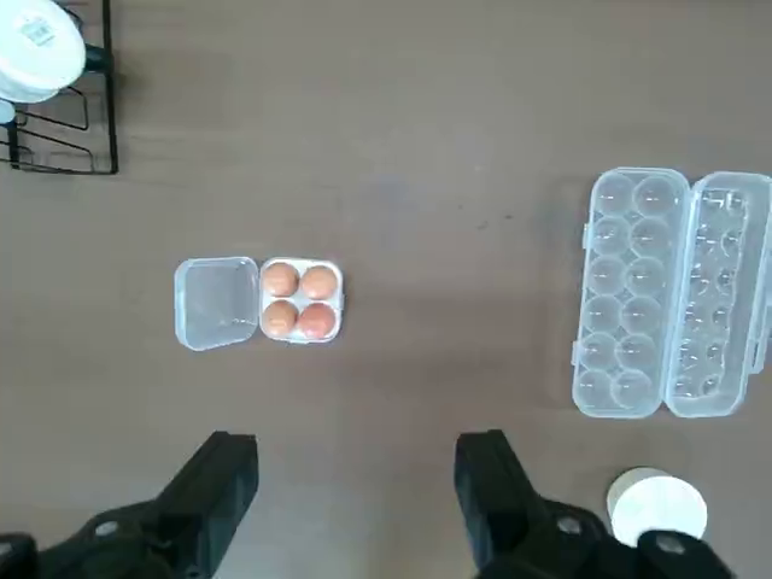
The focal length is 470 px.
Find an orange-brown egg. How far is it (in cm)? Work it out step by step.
Pixel: (280, 278)
Opposite edges: (262, 279), (297, 279)
Apparent size = 297 - 262 = 35 px
Physical size: about 4.0 cm
Distance from the camera = focal length * physical size / apparent size = 470 * 4.0 / 35 = 53.7 cm
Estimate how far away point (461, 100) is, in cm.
56.2
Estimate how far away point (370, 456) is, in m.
0.639
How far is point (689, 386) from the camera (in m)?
0.593
